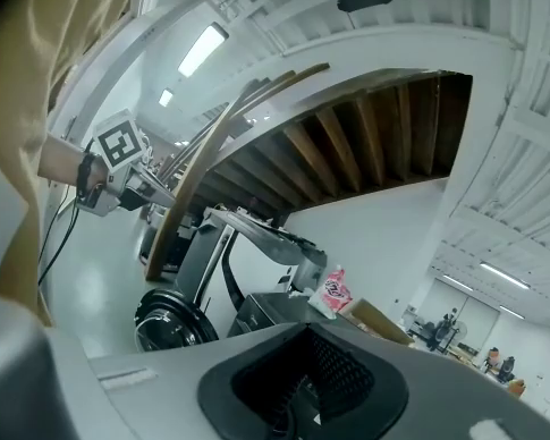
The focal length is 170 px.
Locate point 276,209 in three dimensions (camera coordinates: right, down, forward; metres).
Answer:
(0.014, -0.155, 2.482)

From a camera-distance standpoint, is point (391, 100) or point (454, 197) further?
point (454, 197)

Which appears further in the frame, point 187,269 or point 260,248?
point 187,269

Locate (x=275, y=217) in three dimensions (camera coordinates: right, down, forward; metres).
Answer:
(-0.002, -0.044, 2.607)

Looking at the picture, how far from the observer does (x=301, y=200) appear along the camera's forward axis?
7.510 feet

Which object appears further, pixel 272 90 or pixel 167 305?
pixel 272 90

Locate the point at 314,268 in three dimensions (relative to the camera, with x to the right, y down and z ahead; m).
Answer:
(0.364, 0.451, 1.534)

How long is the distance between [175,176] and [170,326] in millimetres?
2391

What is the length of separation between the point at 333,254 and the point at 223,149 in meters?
1.61

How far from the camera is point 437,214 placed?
1343mm

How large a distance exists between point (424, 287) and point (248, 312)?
6.49m

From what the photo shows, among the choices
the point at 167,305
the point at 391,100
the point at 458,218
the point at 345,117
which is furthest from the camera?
the point at 458,218

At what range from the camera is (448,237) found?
237.9cm

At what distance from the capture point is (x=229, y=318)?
2.844 feet

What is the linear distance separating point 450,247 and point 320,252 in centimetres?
353.2

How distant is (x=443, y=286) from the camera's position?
3.75 metres

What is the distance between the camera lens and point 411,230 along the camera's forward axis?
144.3cm

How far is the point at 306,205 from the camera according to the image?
89.55 inches

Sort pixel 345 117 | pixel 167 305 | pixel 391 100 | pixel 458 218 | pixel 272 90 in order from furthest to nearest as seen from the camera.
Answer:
pixel 458 218 → pixel 272 90 → pixel 345 117 → pixel 391 100 → pixel 167 305

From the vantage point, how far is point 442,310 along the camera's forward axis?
349.9 centimetres

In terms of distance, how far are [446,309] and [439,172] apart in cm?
557.3

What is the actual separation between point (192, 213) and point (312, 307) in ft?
6.14

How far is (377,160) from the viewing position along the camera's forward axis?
4.539 feet
